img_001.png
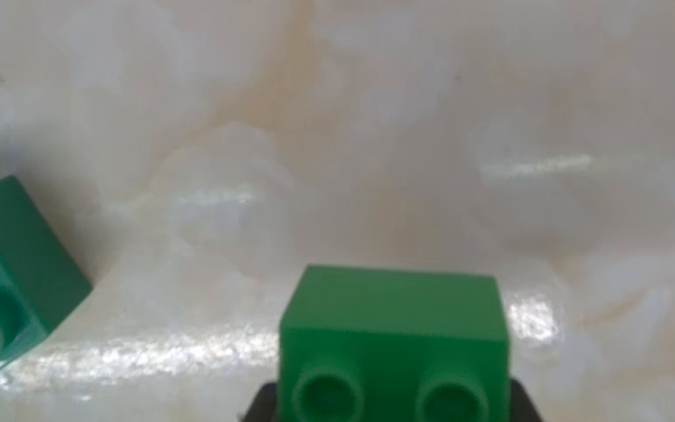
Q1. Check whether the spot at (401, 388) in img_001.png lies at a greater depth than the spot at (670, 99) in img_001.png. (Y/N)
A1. N

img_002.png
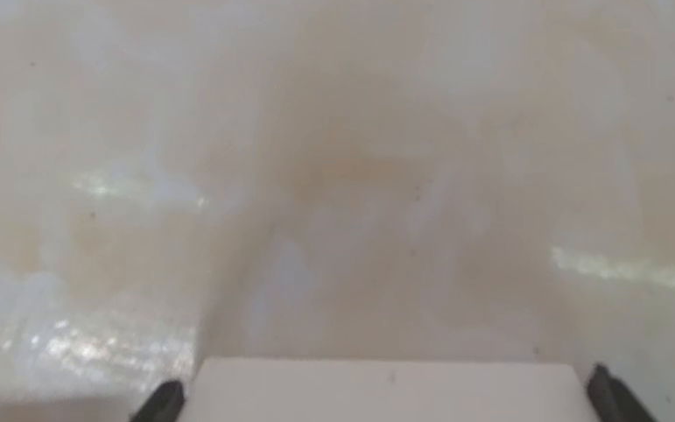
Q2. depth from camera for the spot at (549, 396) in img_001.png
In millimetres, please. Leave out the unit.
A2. 152

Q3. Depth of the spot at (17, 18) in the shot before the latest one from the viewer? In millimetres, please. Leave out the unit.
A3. 133

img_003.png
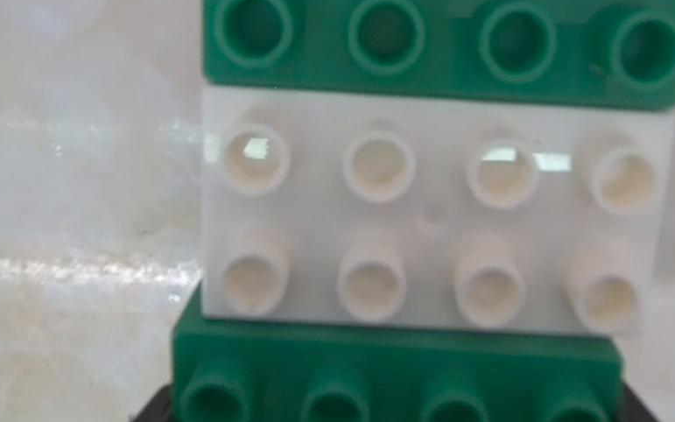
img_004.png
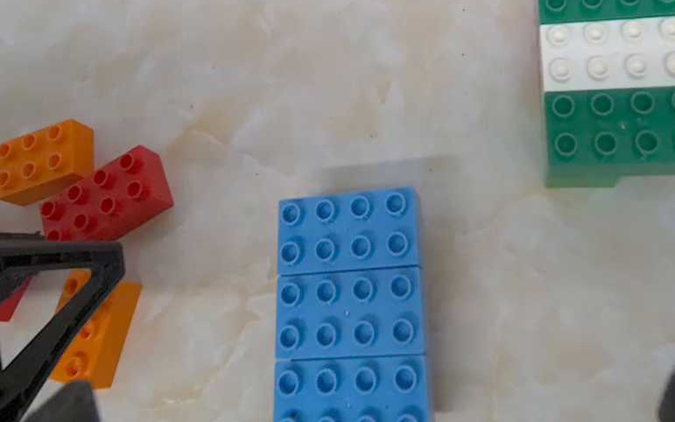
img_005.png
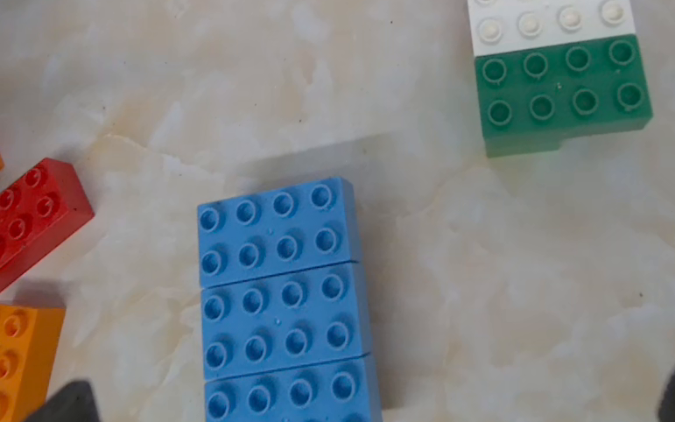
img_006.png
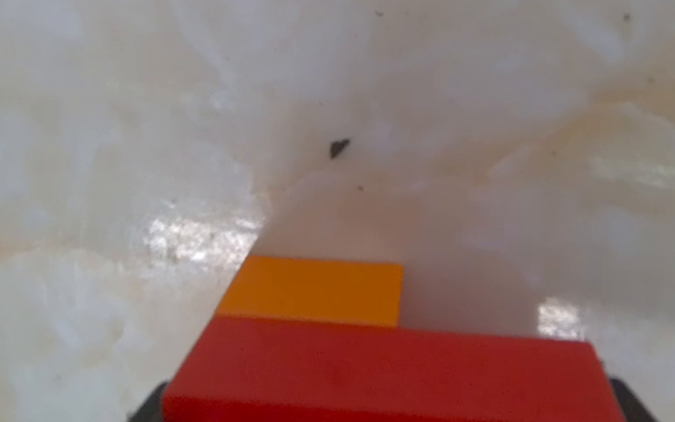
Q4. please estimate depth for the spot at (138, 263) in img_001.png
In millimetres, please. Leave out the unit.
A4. 148

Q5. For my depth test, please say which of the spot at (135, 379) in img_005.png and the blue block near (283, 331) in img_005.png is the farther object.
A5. spot at (135, 379) in img_005.png

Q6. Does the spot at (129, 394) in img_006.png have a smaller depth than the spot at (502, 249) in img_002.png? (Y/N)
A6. N

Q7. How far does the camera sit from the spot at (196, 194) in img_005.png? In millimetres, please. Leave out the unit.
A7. 306

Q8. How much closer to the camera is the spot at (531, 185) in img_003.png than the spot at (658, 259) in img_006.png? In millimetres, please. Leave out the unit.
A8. 33

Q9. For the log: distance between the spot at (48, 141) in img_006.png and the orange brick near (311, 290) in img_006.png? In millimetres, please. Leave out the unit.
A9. 59

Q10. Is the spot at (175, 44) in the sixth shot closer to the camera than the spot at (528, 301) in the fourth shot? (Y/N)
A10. Y

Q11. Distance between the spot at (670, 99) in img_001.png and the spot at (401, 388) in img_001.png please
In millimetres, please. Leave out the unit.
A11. 94

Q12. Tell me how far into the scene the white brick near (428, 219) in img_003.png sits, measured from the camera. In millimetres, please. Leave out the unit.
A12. 81

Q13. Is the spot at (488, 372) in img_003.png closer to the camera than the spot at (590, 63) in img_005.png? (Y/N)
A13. Y

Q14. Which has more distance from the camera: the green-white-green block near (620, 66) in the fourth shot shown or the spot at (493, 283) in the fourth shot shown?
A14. spot at (493, 283) in the fourth shot shown

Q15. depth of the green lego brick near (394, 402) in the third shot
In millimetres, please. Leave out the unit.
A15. 88

